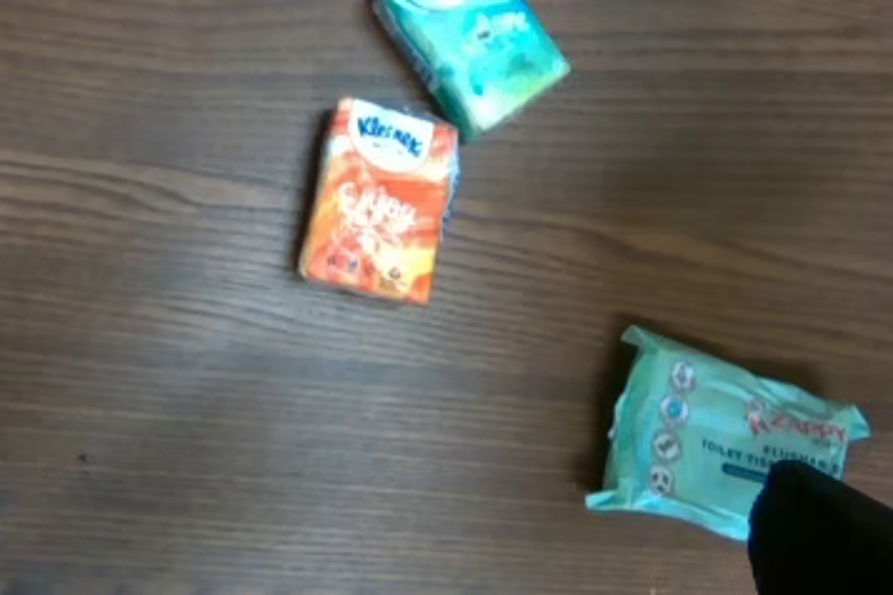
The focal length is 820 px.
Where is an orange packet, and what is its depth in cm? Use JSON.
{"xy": [388, 171], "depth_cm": 31.9}
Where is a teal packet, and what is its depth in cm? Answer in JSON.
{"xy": [709, 421], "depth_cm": 34.4}
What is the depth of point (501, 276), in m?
0.36
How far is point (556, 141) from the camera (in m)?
0.37
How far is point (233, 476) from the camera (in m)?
0.32
